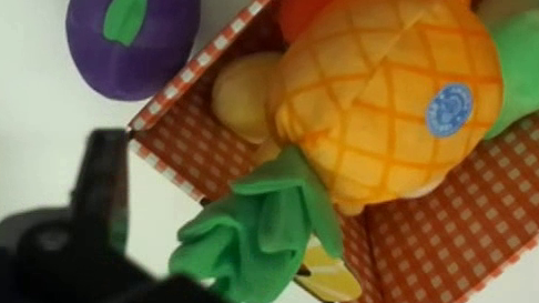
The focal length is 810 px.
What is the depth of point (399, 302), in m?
0.405
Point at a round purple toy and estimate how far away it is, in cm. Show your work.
Location: (149, 47)
Edge pixels: (66, 9), (198, 31)
Size in the image = √((198 - 66)² + (31 - 9)²) = 134 px
True size ≈ 6.6 cm
Depth = focal length × true size / size in the image = 810 × 6.6 / 134 = 39.9 cm
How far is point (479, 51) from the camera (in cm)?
33.0
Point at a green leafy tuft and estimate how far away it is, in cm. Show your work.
Location: (256, 234)
Edge pixels: (225, 197), (284, 289)
Size in the image = √((284 - 225)² + (289 - 197)²) = 109 px
True size ≈ 4.3 cm
Depth = focal length × true size / size in the image = 810 × 4.3 / 109 = 32.0 cm
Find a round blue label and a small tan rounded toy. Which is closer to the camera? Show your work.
Round blue label: pixel (449, 111), depth ≈ 32.3 cm
Small tan rounded toy: pixel (243, 94), depth ≈ 40.2 cm
Depths: 32.3 < 40.2
Answer: round blue label
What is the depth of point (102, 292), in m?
0.099
